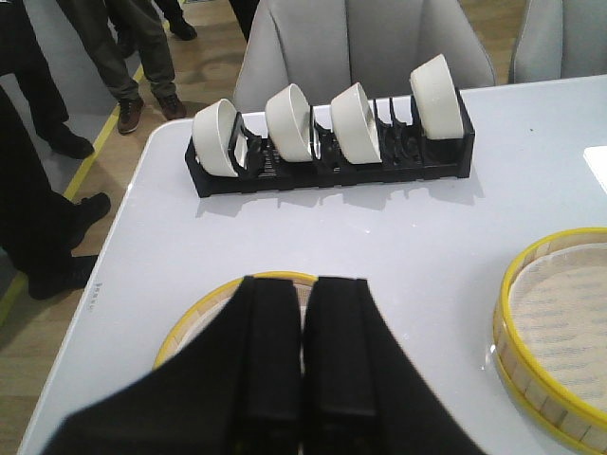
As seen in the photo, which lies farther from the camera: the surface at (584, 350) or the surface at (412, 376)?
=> The surface at (584, 350), I'd say.
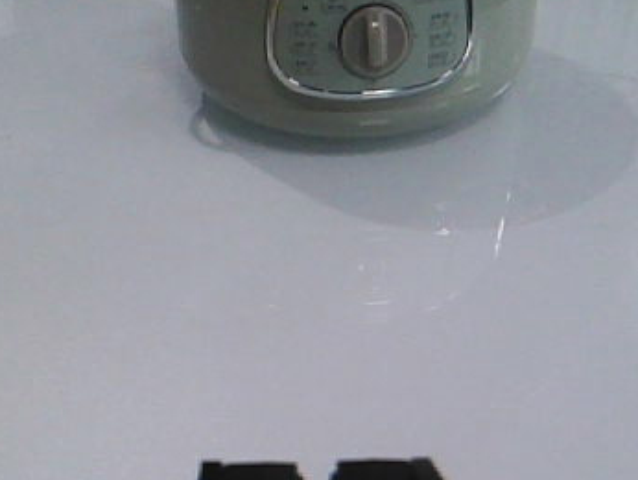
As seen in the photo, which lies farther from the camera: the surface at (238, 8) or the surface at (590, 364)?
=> The surface at (238, 8), I'd say.
